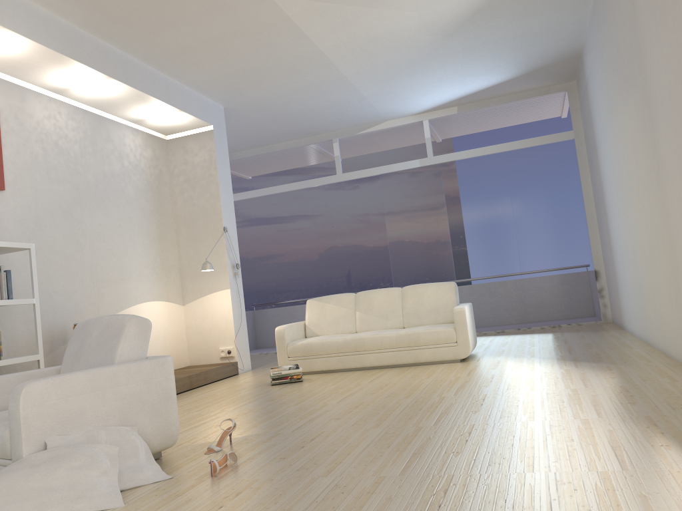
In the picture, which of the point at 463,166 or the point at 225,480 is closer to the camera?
the point at 225,480

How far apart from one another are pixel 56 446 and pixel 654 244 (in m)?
4.54

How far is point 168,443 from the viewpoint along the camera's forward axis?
11.0ft

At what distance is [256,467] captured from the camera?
297 cm

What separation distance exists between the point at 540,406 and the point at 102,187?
5.16m

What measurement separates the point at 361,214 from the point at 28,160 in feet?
34.1

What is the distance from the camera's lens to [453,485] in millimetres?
2349

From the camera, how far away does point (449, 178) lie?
30.6 feet

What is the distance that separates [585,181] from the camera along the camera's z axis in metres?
8.65

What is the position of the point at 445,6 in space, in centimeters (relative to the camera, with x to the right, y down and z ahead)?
(105, -250, 594)

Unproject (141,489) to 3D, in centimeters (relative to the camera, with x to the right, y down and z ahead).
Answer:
(-95, 112, 282)

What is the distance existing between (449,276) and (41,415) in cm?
718

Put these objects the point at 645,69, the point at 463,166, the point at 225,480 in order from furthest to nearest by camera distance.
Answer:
the point at 463,166, the point at 645,69, the point at 225,480

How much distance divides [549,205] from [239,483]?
731 cm

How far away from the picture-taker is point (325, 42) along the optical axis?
6444mm

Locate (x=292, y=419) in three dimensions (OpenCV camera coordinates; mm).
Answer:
(-335, 1139, 4097)

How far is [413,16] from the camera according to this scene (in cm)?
608

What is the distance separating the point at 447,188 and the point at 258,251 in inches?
246

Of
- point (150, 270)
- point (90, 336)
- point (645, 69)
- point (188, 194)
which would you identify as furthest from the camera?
point (188, 194)

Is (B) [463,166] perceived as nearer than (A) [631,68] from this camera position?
No

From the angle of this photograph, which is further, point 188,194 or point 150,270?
point 188,194

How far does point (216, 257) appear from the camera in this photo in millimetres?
7617

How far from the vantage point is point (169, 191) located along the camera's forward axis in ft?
25.6
